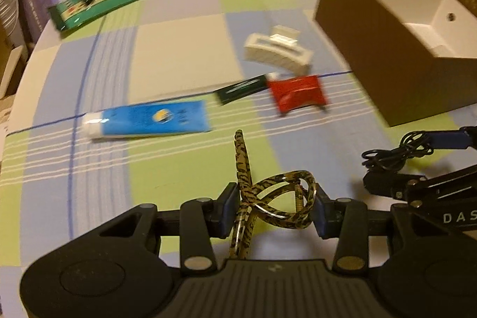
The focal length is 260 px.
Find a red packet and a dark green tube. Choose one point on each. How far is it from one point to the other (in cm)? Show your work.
Red packet: pixel (299, 93), depth ~ 29.4 cm
Dark green tube: pixel (241, 87), depth ~ 30.6 cm
Difference across the image ~ 6.8 cm
Depth difference = 30.6 - 29.4 = 1.2 cm
Straight-line distance = sqrt(difference across the image**2 + depth difference**2) = sqrt(6.8**2 + 1.2**2) = 6.9 cm
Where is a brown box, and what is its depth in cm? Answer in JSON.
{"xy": [413, 56], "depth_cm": 24.9}
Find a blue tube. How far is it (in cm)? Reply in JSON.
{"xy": [147, 122], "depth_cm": 24.8}
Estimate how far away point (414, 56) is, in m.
0.247
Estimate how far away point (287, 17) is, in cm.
43.1
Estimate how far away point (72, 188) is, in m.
0.199
